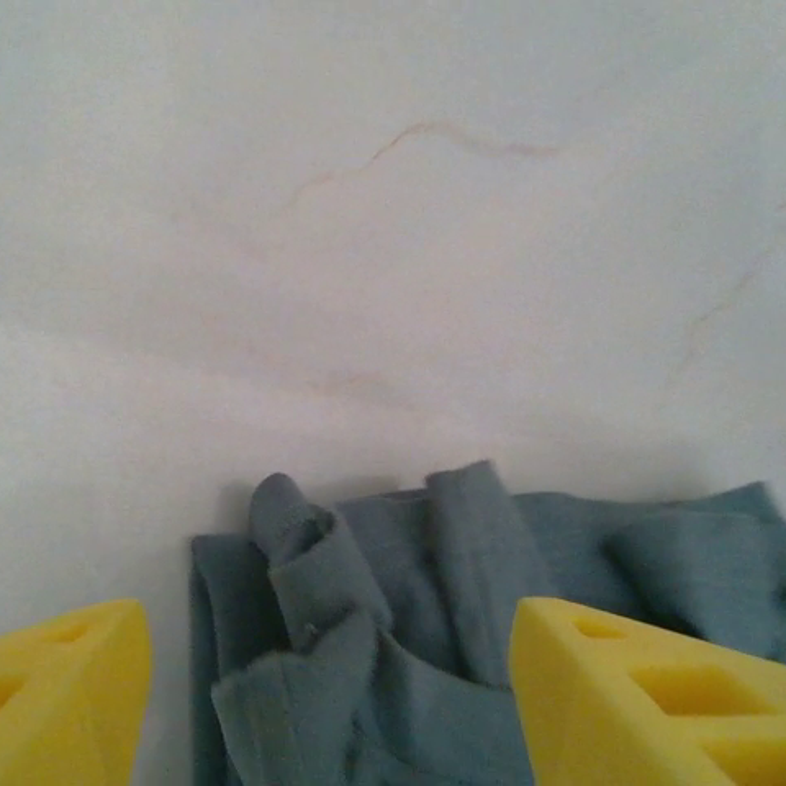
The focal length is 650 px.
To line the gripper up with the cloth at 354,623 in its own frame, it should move 0.6 centimetres right and 3.5 centimetres down.
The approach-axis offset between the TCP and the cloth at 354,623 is 3.7 centimetres.
